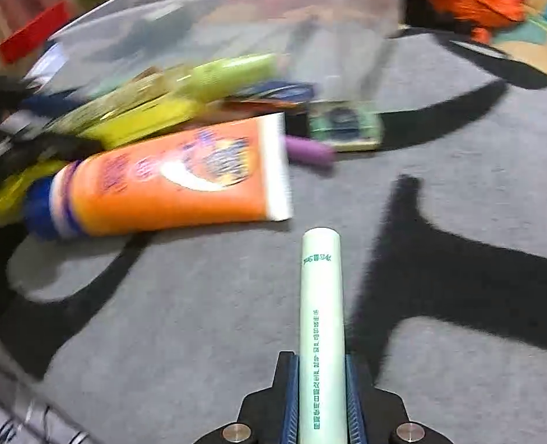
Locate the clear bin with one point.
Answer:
(231, 0)

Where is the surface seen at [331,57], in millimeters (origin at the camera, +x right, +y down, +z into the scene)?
(28, -88, 174)

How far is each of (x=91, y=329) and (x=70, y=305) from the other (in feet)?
0.068

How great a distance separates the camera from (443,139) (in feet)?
0.574

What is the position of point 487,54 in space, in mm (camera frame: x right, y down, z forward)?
(157, -138, 220)

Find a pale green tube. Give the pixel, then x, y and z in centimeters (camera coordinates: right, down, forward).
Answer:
(321, 366), at (1.4, 4.4, 10.3)

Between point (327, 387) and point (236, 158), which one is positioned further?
point (236, 158)

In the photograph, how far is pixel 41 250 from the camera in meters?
0.176

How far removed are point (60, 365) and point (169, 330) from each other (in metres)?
0.057

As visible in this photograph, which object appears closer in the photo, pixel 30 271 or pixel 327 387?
pixel 327 387

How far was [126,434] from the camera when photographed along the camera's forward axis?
0.109 meters

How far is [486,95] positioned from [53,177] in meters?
0.252

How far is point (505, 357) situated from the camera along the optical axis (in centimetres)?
10.6

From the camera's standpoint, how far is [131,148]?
16.6cm

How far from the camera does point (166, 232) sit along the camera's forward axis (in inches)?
6.55

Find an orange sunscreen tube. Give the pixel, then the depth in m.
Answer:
(173, 186), 0.153 m

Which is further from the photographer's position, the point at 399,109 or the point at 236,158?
the point at 399,109

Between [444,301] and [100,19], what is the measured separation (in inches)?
10.98

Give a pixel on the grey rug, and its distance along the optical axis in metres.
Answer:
(469, 169), 0.161 metres

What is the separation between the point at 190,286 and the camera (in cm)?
14.5

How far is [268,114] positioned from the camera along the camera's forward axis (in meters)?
0.193
